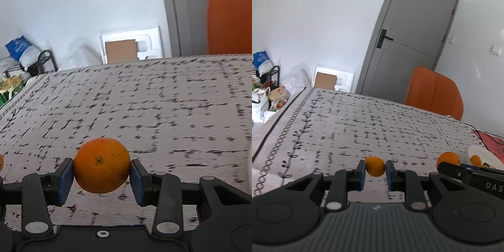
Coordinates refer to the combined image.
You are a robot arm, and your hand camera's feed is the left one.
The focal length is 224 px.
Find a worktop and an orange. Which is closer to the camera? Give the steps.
Worktop: at (156, 107), depth: about 30.6 cm
Orange: at (102, 165), depth: about 12.2 cm
Comparison: 12.2 < 30.6
Closer: orange
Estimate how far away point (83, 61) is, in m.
1.607
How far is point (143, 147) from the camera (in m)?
0.247
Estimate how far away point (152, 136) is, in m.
0.256
